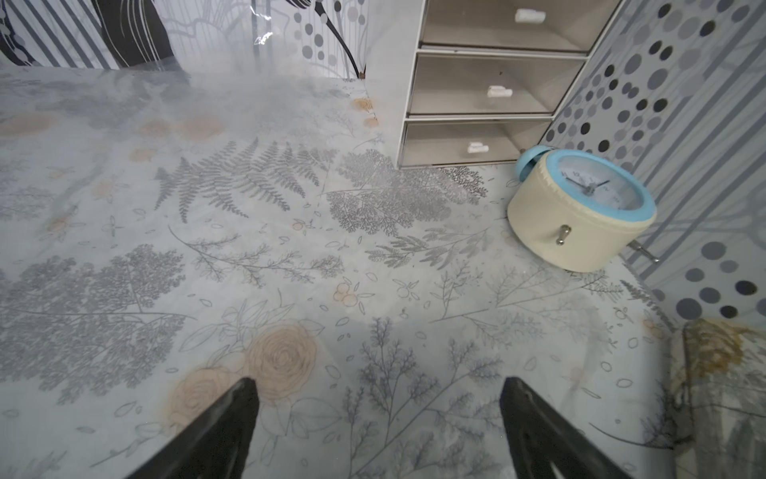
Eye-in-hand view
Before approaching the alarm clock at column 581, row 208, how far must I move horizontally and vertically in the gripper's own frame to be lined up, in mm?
It's 132 mm to the right and 26 mm up.
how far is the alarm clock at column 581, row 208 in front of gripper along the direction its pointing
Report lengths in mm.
Looks like 106 mm.
